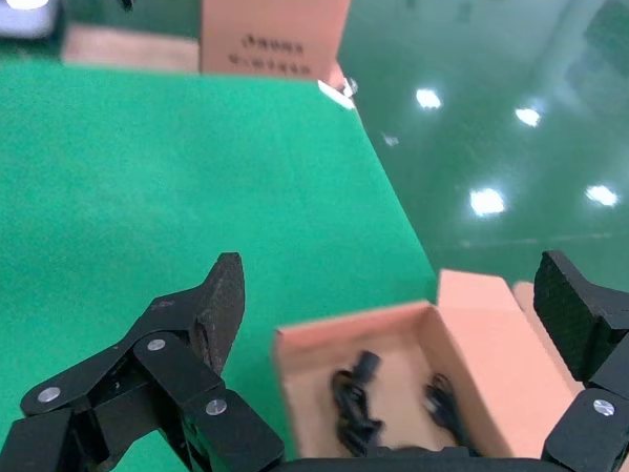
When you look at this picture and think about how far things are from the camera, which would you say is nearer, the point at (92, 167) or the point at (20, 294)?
point at (20, 294)
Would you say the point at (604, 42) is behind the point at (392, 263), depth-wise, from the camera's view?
Yes.
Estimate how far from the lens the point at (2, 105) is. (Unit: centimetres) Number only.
65.3
